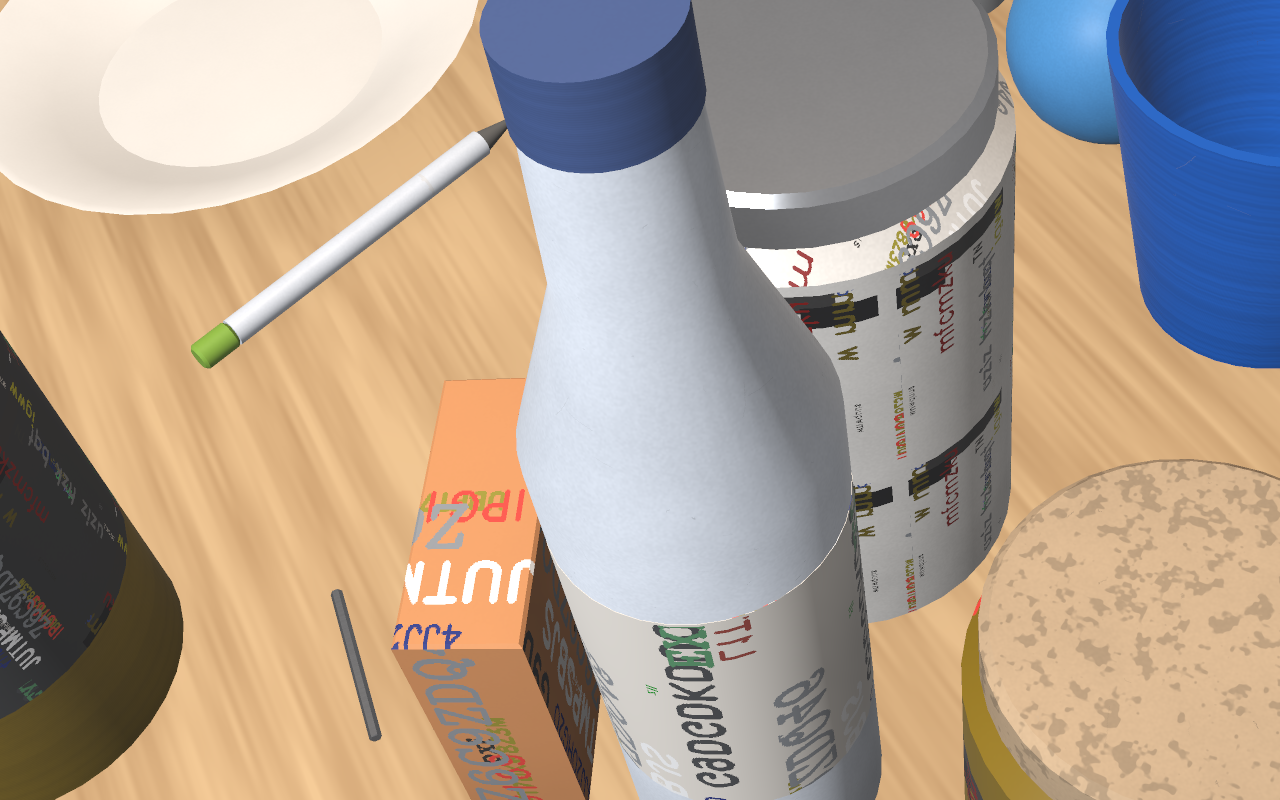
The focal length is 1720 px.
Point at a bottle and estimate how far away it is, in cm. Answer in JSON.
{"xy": [680, 425], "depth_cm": 28.0}
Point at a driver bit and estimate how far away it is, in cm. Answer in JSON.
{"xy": [356, 666], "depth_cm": 45.1}
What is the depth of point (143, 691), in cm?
44.8
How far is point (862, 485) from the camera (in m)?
0.39
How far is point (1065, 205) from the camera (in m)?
0.52
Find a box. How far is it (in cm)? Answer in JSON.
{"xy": [493, 613], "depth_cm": 36.5}
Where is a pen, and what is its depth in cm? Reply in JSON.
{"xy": [344, 246], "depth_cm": 54.2}
